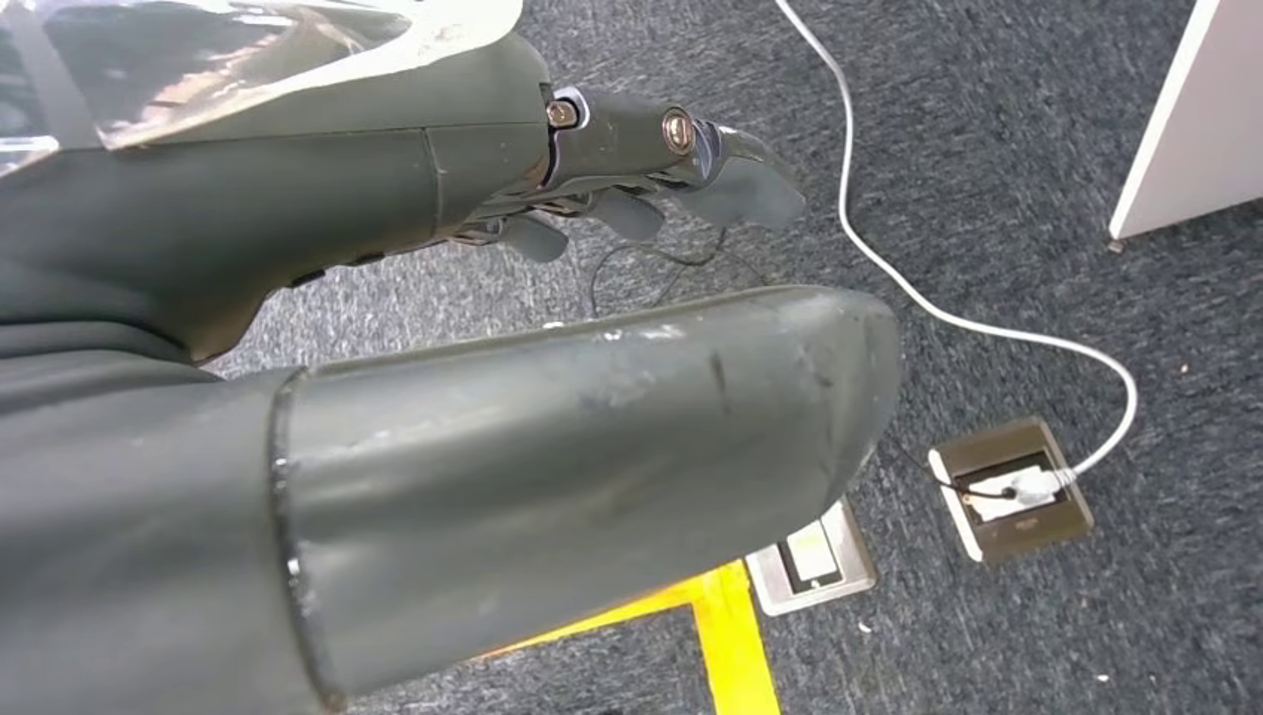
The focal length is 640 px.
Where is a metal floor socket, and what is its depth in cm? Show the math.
Position in the image: (813, 566)
Opposite edges: (754, 584), (863, 541)
Size in the image = sqrt((863 - 754)**2 + (584 - 541)**2) = 117 px
True size ~ 12.0 cm
Distance = focal length * true size / size in the image = 640 * 12.0 / 117 = 65.6 cm
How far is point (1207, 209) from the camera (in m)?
0.660
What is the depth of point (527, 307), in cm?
81.3
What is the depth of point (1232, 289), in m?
0.645
